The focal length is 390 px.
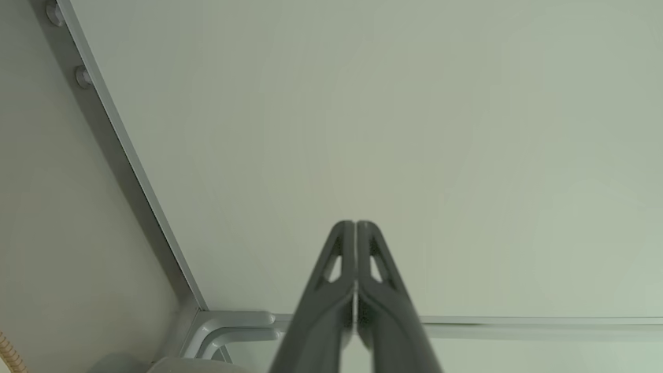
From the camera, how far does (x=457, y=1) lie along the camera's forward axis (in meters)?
0.494

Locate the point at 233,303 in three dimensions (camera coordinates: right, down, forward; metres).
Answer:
(-0.221, 0.266, 0.871)

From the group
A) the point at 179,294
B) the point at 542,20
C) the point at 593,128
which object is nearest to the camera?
the point at 542,20

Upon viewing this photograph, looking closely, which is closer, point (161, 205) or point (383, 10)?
point (383, 10)

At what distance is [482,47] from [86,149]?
0.653 m

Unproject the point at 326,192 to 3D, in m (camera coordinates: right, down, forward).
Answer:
(-0.007, 0.010, 0.679)

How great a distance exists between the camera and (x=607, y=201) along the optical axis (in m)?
0.618

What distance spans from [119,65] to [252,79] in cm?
20.1

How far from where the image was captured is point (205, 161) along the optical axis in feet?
2.191

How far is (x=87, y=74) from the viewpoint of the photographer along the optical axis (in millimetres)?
647

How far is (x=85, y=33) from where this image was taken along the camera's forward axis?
567mm

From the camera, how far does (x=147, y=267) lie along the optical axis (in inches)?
32.50

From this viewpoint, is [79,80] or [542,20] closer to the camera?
[542,20]

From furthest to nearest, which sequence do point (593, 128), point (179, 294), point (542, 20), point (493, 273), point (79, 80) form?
point (179, 294) > point (493, 273) > point (79, 80) > point (593, 128) > point (542, 20)

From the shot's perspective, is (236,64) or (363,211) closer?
(236,64)

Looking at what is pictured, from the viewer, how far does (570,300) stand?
75.7 centimetres

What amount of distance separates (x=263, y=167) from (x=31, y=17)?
1.313ft

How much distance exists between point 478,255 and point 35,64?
0.796m

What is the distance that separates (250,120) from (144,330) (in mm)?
519

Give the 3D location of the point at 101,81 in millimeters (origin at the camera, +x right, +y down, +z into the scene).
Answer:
(-351, -162, 606)

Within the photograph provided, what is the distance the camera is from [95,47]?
577 mm

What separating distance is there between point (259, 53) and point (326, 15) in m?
0.109

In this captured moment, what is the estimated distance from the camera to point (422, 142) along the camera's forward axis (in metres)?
0.607
